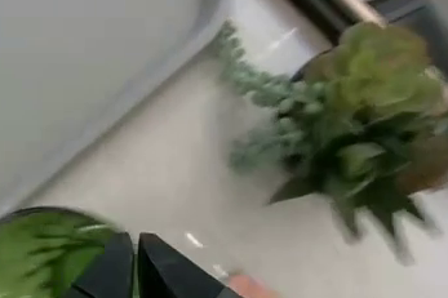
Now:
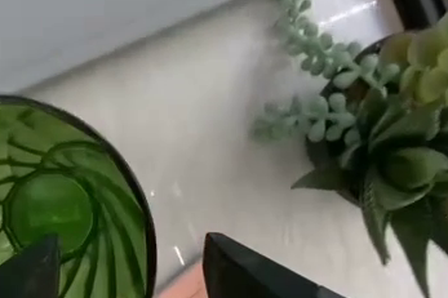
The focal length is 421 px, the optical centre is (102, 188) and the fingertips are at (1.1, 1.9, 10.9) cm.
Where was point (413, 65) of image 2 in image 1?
[332, 79]
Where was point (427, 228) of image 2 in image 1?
[392, 204]
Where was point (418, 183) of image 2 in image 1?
[355, 173]
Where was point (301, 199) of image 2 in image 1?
[300, 208]
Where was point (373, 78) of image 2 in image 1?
[305, 97]
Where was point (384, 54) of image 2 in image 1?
[308, 77]
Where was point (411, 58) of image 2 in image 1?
[328, 74]
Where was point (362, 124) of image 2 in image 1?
[309, 136]
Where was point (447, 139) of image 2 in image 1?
[376, 130]
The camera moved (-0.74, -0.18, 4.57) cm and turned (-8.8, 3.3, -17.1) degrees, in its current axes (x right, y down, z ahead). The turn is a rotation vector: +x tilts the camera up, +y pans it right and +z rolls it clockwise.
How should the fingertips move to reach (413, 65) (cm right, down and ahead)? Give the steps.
Same point in image 1: (332, 79)
Lens distortion: small
Corrected for the turn = (332, 79) rotated by (8.8, -3.3, 17.1) degrees = (341, 84)
Disparity in x = 341 - 413 = -72 px
Pixels from centre = 341 - 102 = 239 px
Depth = (focal length * move right - pixels from centre * move ahead) / disparity = (421 * (-0.74) - 239 * 4.57) / (-72) = (-311.54 - 1092.23) / (-72) = -1403.77 / (-72) = 19.5 cm
Right of the camera ≈ 14.7 cm
Down from the camera ≈ -5.8 cm
From the fingertips = (right, down, depth) - fingertips = (14.7, -5.8, 19.5) - (1.1, 1.9, 10.9) = (13.6, -7.7, 8.6) cm
Would closing now pinch that exact spot? no
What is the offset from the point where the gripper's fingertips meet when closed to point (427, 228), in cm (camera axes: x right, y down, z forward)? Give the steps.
Same point in image 1: (392, 204)
Lens distortion: small
Corrected for the turn = (392, 204) rotated by (8.8, -3.3, 17.1) degrees = (348, 218)
Disparity in x = 348 - 427 = -79 px
Pixels from centre = 348 - 102 = 246 px
Depth = (focal length * move right - pixels from centre * move ahead) / disparity = (421 * (-0.74) - 246 * 4.57) / (-79) = (-311.54 - 1124.22) / (-79) = -1435.76 / (-79) = 18.2 cm
Right of the camera ≈ 14.3 cm
Down from the camera ≈ 1.8 cm
From the fingertips = (right, down, depth) - fingertips = (14.3, 1.8, 18.2) - (1.1, 1.9, 10.9) = (13.2, -0.1, 7.3) cm
Would closing now pinch that exact spot? no
